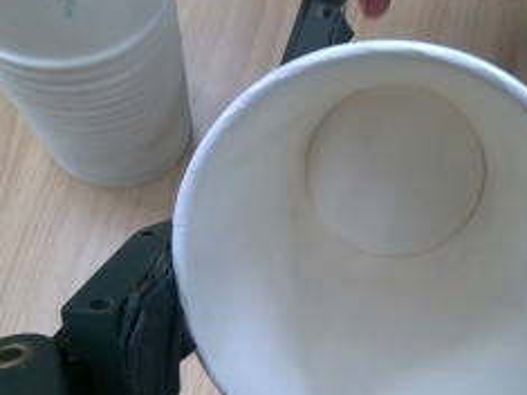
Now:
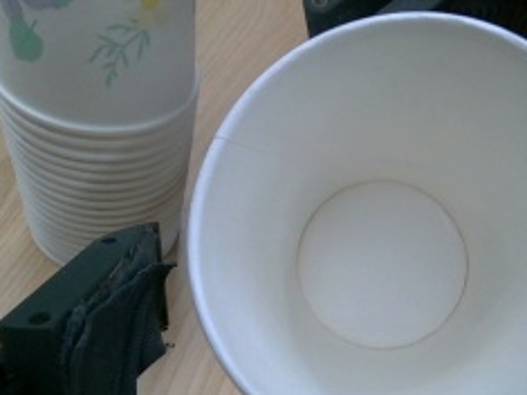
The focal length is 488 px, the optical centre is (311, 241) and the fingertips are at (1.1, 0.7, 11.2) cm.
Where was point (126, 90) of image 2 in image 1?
[91, 16]
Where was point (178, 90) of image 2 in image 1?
out of view
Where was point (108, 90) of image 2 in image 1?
[72, 21]
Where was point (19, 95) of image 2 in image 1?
out of view
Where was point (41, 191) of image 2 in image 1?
[45, 124]
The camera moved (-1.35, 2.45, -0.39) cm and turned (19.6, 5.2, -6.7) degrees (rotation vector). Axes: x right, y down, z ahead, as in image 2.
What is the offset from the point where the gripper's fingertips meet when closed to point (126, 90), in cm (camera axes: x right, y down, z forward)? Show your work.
Same point in image 1: (91, 16)
Lens distortion: small
Corrected for the turn = (91, 16) rotated by (-19.6, -5.2, 6.7) degrees = (78, 167)
Shift in y = 167 - 90 = 77 px
Pixels from centre = 167 - 241 = -74 px
Depth = (focal length * move down - pixels from centre * move ahead) / shift = (488 * 2.45 - (-74) * (-0.39)) / 77 = (1195.6 - 28.86) / 77 = 1166.74 / 77 = 15.2 cm
Right of the camera = (x - centre x) * depth / focal length = (126 - 311) * 15.2 / 488 = -5.8 cm
Down from the camera = (y - centre y) * depth / focal length = (90 - 241) * 15.2 / 488 = -4.7 cm
From the fingertips = (right, down, depth) - fingertips = (-5.8, -4.7, 15.2) - (1.1, 0.7, 11.2) = (-6.9, -5.4, 4.0) cm
Between the fingers? no
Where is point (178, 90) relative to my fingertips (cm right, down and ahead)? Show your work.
Same point in image 1: out of view, so can't triangulate
Estimated depth ≈ 16.9 cm
Right of the camera = (x - centre x) * depth / focal length = (178 - 311) * 16.9 / 488 = -4.6 cm
Down from the camera = (y - centre y) * depth / focal length = (90 - 241) * 16.9 / 488 = -5.2 cm
From the fingertips = (right, down, depth) - fingertips = (-4.6, -5.2, 16.9) - (1.1, 0.7, 11.2) = (-5.7, -5.9, 5.7) cm
Between the fingers? no
